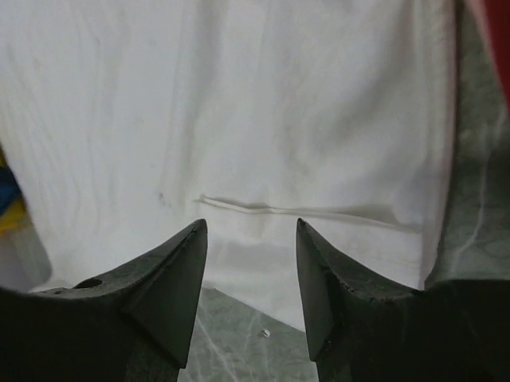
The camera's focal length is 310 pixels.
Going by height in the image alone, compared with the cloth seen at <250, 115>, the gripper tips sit lower.
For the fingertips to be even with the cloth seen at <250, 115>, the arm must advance 0.100 metres.
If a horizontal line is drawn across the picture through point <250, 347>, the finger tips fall above it.
